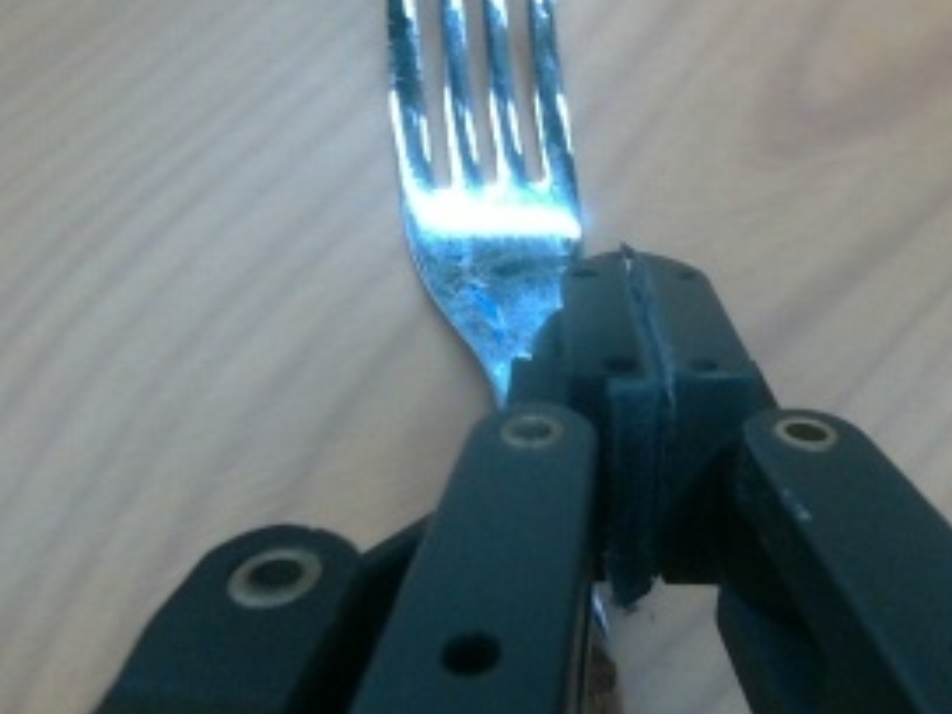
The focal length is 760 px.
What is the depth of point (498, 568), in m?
0.06
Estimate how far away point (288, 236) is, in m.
0.10
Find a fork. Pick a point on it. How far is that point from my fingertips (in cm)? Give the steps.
Where the fingertips would meet: at (607, 359), depth ≈ 10.8 cm
Fork: at (488, 194), depth ≈ 10.4 cm
Ahead = object depth − fingertip depth = 10.4 − 10.8 = -0.4 cm
Right of the fingertips ≈ -1.7 cm
Down from the fingertips ≈ -2.3 cm
Total distance = √(ahead² + right² + down²) = √((-0.4)² + (-1.7)² + (-2.3)²) = 2.9 cm
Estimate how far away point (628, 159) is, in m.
0.11
